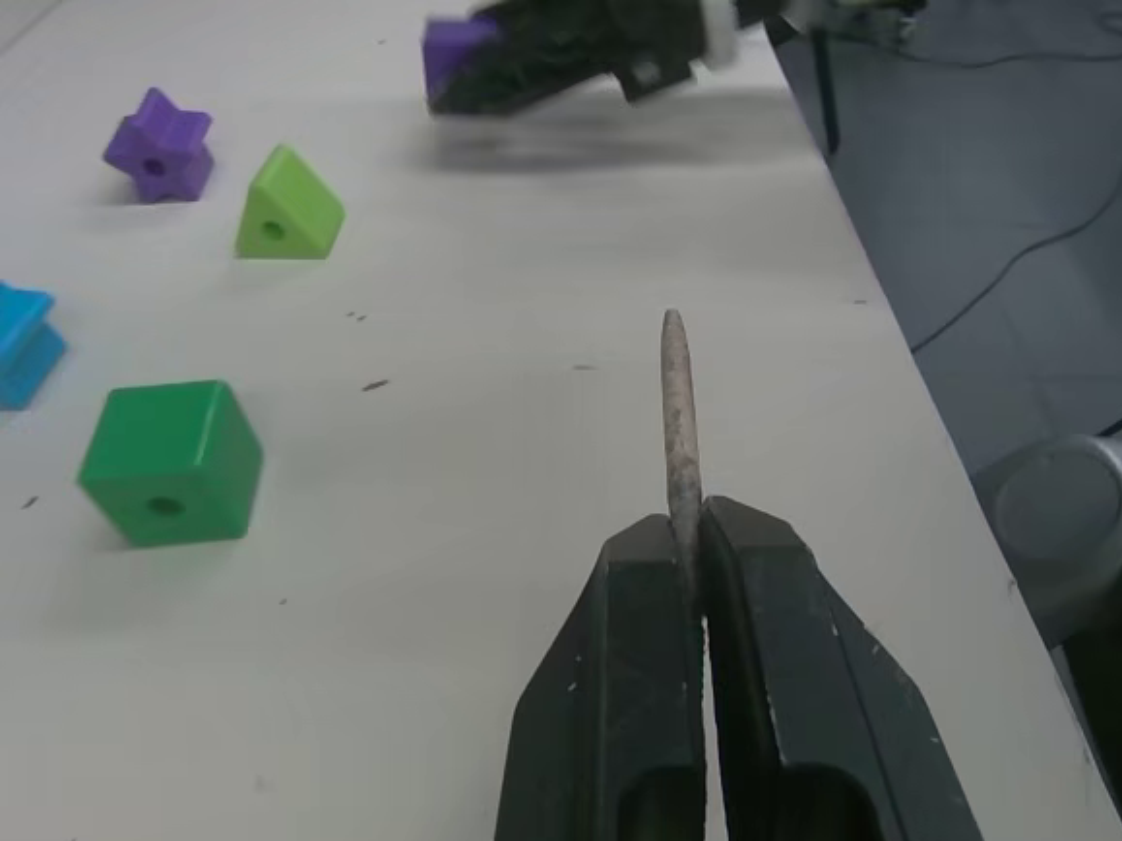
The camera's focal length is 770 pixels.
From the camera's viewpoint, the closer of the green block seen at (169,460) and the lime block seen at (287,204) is the green block.
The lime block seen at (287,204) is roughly 3.5 cm across.
